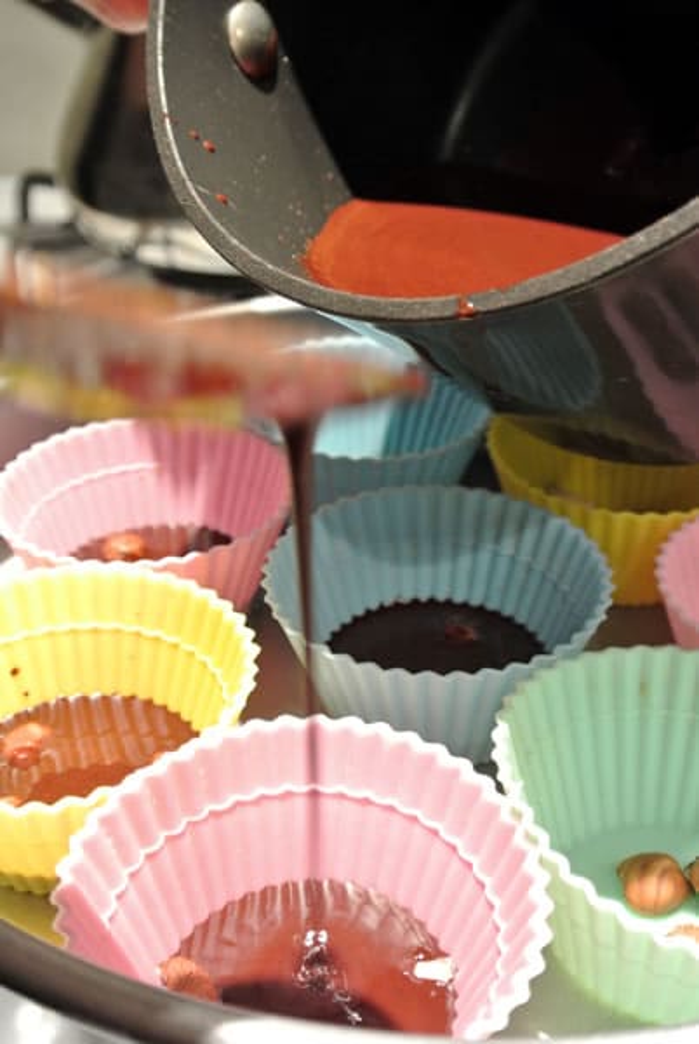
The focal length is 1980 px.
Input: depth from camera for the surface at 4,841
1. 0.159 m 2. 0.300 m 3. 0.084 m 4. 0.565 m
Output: 2
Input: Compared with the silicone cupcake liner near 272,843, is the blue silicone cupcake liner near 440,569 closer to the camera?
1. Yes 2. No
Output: 2
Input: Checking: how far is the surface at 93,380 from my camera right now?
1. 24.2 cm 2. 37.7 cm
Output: 1
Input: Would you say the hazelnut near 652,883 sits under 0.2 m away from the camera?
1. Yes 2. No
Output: 2
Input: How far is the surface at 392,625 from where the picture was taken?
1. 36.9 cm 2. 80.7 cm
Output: 1
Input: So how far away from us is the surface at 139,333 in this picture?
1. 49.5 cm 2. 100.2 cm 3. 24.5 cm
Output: 3
